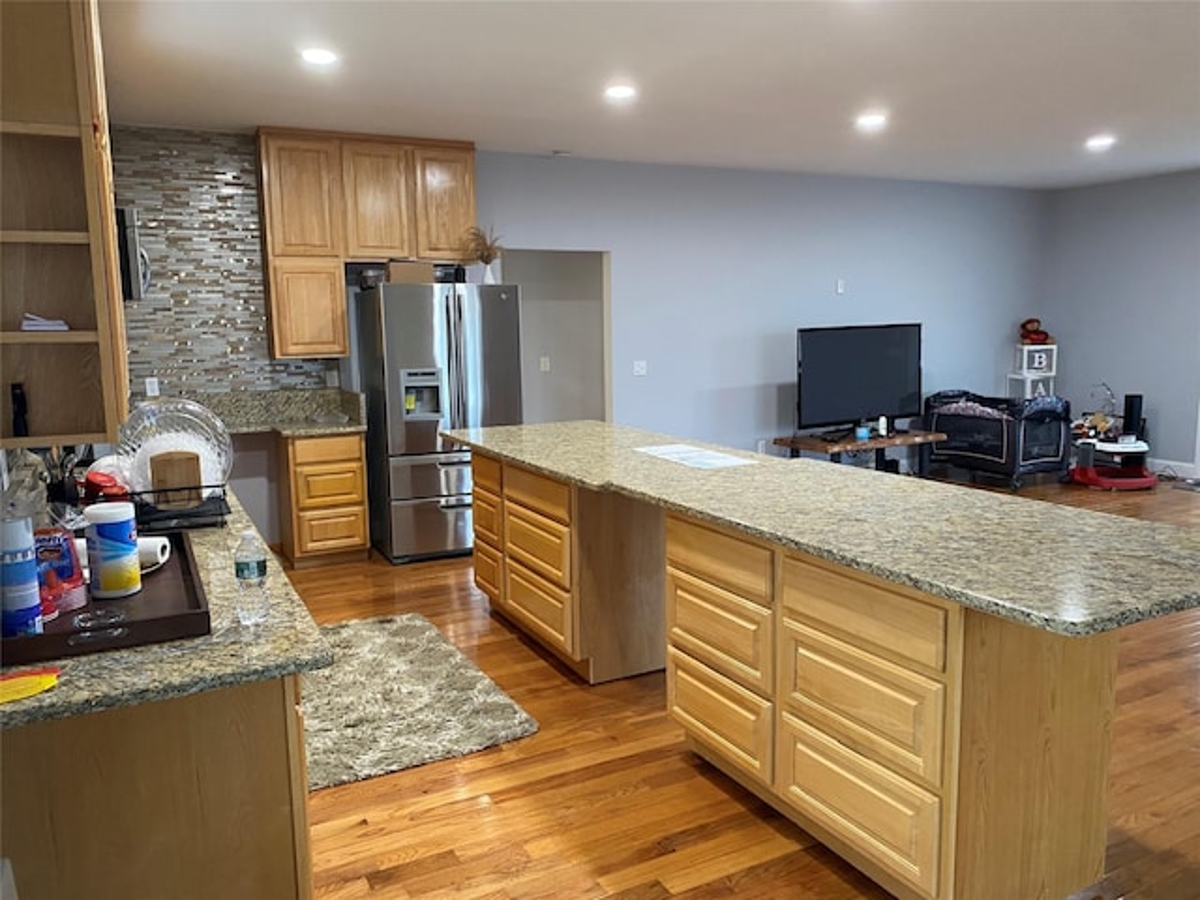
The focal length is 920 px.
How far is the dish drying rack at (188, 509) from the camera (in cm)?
256.4
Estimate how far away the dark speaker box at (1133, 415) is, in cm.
740.6
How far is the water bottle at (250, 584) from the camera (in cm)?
179.9
